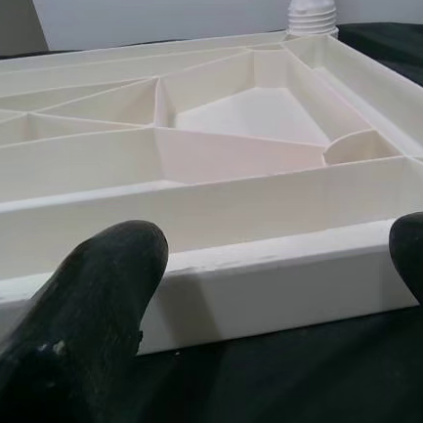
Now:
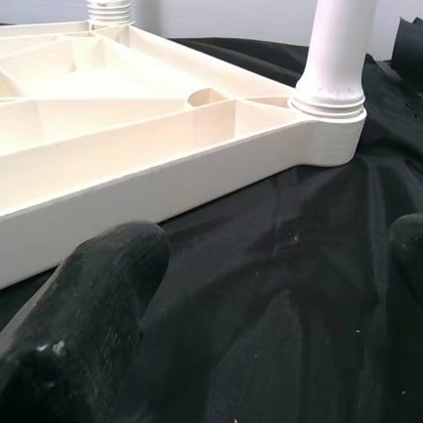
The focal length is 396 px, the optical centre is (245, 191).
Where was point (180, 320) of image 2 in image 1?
[392, 325]
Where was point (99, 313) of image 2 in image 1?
on the gripper
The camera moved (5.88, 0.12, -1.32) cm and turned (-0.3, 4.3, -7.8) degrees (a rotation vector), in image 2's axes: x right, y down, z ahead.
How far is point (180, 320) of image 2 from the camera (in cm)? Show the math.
Same point in image 1: (392, 325)
Lens distortion: small
With the camera's turn undone = (392, 325) rotated by (0.3, -4.3, 7.8) degrees = (340, 336)
Parallax in x = 340 - 180 = 160 px
Pixels from centre = 340 - 245 = 95 px
Depth = (focal length * move right - pixels from centre * move ahead) / parallax = (396 * 5.88 - 95 * (-1.32)) / 160 = (2328.48 - (-125.4)) / 160 = 2453.88 / 160 = 15.3 cm
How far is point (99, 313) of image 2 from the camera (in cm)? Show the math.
Same point in image 1: it moves with the camera, so can't triangulate
Depth by eye ~ 6.5 cm
